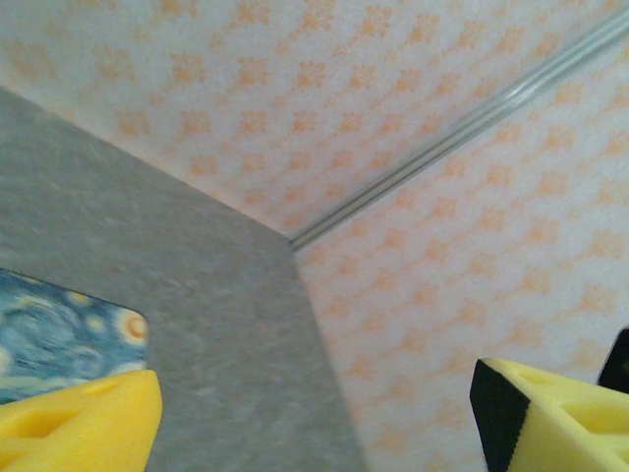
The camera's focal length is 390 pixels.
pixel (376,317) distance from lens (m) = 0.820
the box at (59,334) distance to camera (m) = 0.281
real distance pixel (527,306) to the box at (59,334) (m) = 0.695
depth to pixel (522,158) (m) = 0.757
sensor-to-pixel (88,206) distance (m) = 0.472
